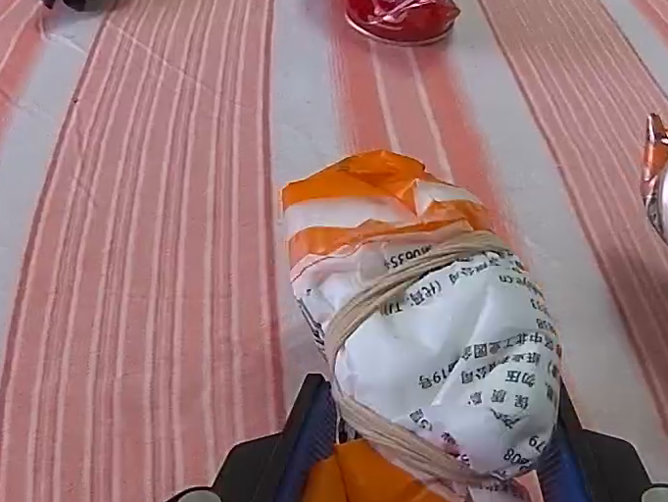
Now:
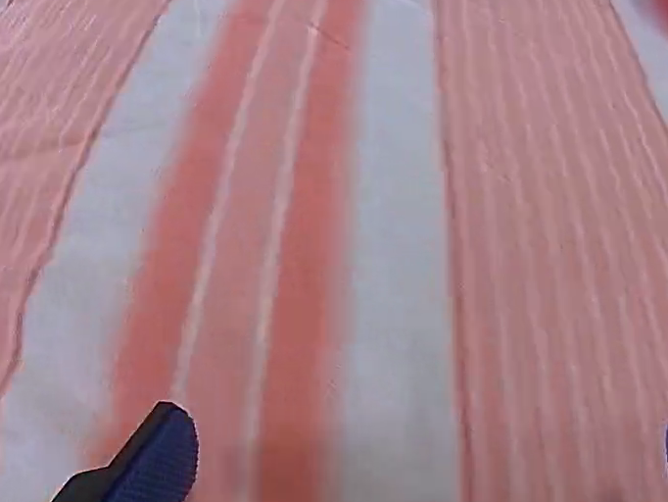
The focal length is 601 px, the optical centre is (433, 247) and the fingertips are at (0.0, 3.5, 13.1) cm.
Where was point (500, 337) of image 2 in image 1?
[41, 340]
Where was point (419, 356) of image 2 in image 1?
out of view
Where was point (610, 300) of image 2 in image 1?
[142, 297]
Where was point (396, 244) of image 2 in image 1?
out of view
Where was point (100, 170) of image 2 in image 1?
out of view
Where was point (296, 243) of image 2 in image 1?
out of view
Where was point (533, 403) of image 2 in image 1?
[52, 387]
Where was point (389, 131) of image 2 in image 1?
[9, 170]
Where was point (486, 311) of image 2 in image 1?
[35, 319]
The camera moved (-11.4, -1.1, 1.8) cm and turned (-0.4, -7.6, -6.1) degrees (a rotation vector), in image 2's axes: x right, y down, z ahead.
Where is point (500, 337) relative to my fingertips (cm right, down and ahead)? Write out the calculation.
Same point in image 1: (41, 340)
Lens distortion: too large to triangulate
Depth by eye: about 14.7 cm
Right of the camera = (x - centre x) * depth / focal length = (500 - 433) * 14.7 / 601 = 1.6 cm
Down from the camera = (y - centre y) * depth / focal length = (337 - 247) * 14.7 / 601 = 2.2 cm
Offset = (right, down, depth) - fingertips = (1.6, 2.2, 14.7) - (0.0, 3.5, 13.1) = (1.6, -1.3, 1.6) cm
Between the fingers? no
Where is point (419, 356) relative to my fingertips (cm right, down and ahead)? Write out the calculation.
Same point in image 1: out of view, so can't triangulate
Depth by eye: about 14.0 cm
Right of the camera = (x - centre x) * depth / focal length = (419 - 433) * 14.0 / 601 = -0.3 cm
Down from the camera = (y - centre y) * depth / focal length = (356 - 247) * 14.0 / 601 = 2.5 cm
Offset = (right, down, depth) - fingertips = (-0.3, 2.5, 14.0) - (0.0, 3.5, 13.1) = (-0.3, -1.0, 0.9) cm
Between the fingers? maybe
